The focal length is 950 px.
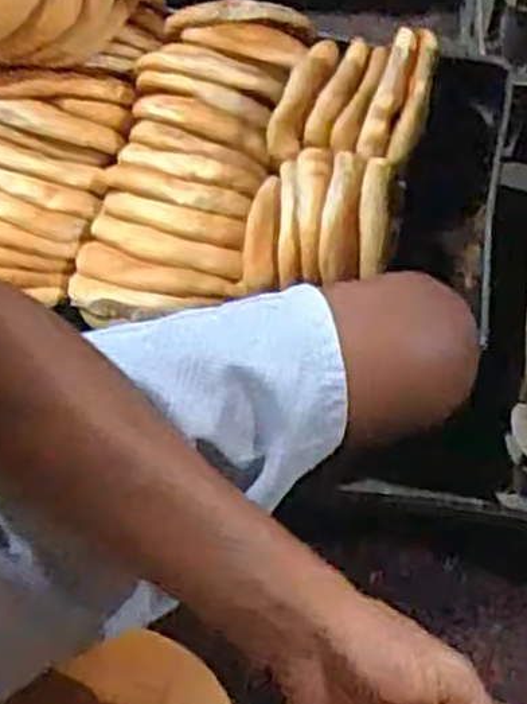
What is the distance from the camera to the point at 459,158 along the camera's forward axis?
1074 millimetres

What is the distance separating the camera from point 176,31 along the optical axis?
3.163ft

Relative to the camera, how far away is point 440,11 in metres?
1.244

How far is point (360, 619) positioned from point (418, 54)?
2.031 feet

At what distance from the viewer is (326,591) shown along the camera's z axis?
0.465 meters

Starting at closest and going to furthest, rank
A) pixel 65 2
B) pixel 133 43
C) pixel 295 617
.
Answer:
1. pixel 295 617
2. pixel 65 2
3. pixel 133 43

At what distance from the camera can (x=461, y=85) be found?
1029 millimetres

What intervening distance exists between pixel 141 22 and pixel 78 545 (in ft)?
2.099

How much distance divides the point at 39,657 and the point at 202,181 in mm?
472

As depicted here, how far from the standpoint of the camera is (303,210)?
2.746 ft

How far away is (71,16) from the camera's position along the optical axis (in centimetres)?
86.0

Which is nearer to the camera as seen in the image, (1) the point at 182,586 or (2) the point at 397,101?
(1) the point at 182,586

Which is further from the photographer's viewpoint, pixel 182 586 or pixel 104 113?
pixel 104 113

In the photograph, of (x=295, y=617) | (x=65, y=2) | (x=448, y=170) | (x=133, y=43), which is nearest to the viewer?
(x=295, y=617)

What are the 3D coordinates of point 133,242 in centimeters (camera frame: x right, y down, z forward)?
(-11.8, -9.9, 85.8)

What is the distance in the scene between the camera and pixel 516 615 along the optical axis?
67.8cm

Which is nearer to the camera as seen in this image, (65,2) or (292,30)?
(65,2)

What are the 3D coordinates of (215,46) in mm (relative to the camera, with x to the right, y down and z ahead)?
(-47, -301, 931)

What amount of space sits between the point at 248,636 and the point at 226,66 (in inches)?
24.13

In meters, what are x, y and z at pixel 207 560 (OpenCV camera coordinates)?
(-0.027, 0.100, 0.459)

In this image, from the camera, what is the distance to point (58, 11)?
2.781 ft

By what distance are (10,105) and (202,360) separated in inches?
19.27

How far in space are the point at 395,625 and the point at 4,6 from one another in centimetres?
66.2
